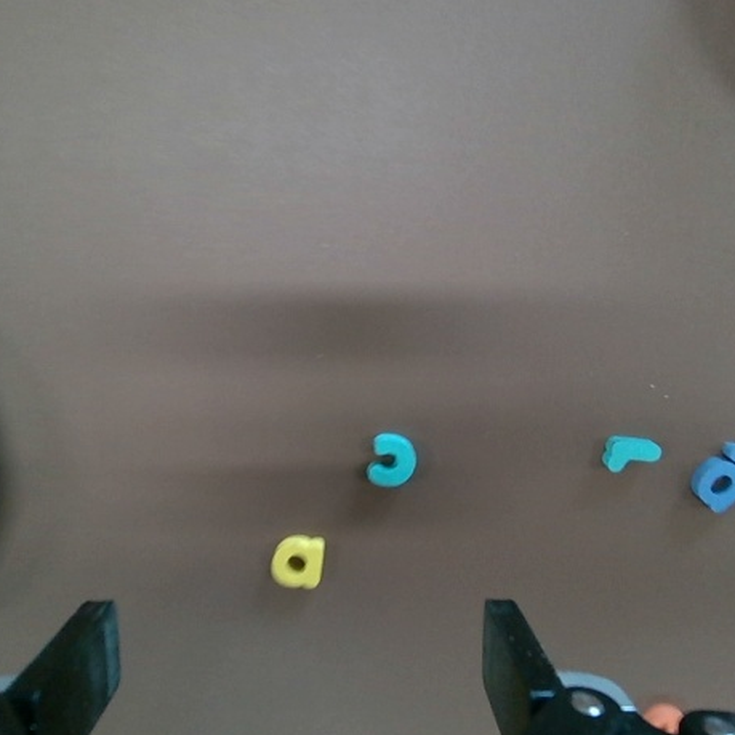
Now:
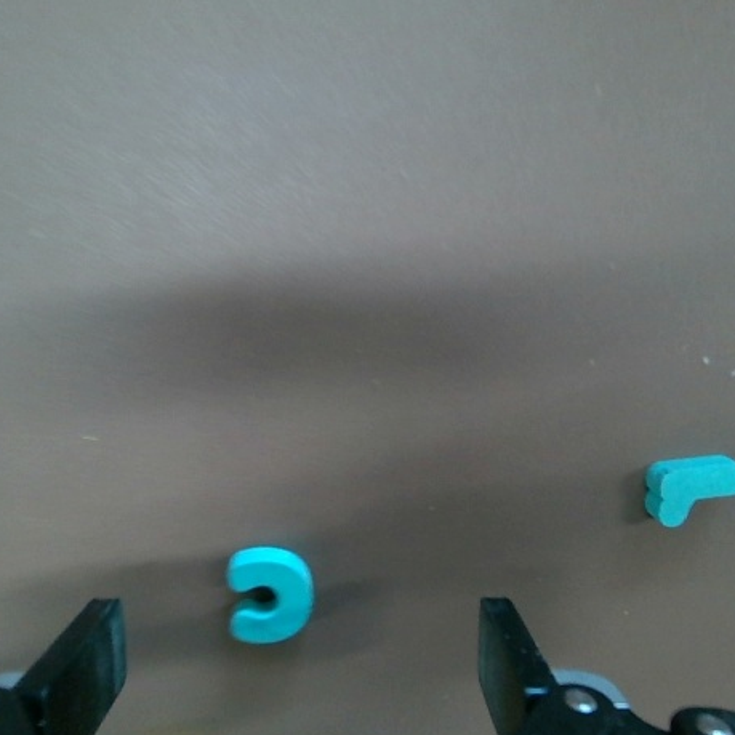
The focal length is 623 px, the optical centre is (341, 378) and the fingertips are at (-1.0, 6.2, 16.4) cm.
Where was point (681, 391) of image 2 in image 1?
[634, 399]
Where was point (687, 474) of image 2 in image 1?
[627, 445]
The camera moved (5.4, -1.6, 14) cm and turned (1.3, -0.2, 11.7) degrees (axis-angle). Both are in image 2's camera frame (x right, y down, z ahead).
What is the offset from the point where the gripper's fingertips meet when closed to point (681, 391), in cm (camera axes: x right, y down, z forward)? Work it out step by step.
In image 1: (634, 399)
Lens distortion: small
Corrected for the turn = (634, 399) rotated by (-1.3, 0.2, -11.7) degrees = (636, 353)
Shift in x = 636 − 681 = -45 px
Pixels from centre = 636 − 341 = 295 px
Depth = (focal length × move right − pixels from centre × move ahead) ÷ shift = (623 × 5.4 − 295 × 14) ÷ (-45) = (3364.2 − 4130) ÷ (-45) = -765.8 ÷ (-45) = 17.0 cm
Right of the camera = (x − centre x) × depth ÷ focal length = (681 − 341) × 17.0 ÷ 623 = 9.3 cm
Down from the camera = (y − centre y) × depth ÷ focal length = (391 − 378) × 17.0 ÷ 623 = 0.4 cm
Offset = (right, down, depth) − fingertips = (9.3, 0.4, 17.0) − (-1.0, 6.2, 16.4) = (10.3, -5.8, 0.6) cm
If I closed now, would that point be between the fingertips? no
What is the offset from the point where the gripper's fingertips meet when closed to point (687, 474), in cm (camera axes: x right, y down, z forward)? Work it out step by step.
In image 1: (627, 445)
Lens distortion: small
Corrected for the turn = (627, 445) rotated by (-1.3, 0.2, -11.7) degrees = (639, 399)
Shift in y = 399 − 474 = -75 px
Pixels from centre = 399 − 378 = 21 px
Depth = (focal length × move down − pixels from centre × move ahead) ÷ shift = (623 × (-1.6) − 21 × 14) ÷ (-75) = (-996.8 − 294) ÷ (-75) = -1290.8 ÷ (-75) = 17.2 cm
Right of the camera ≈ 9.7 cm
Down from the camera ≈ 2.7 cm
Offset = (right, down, depth) − fingertips = (9.7, 2.7, 17.2) − (-1.0, 6.2, 16.4) = (10.7, -3.5, 0.8) cm
If I closed now, would that point be between the fingertips? no
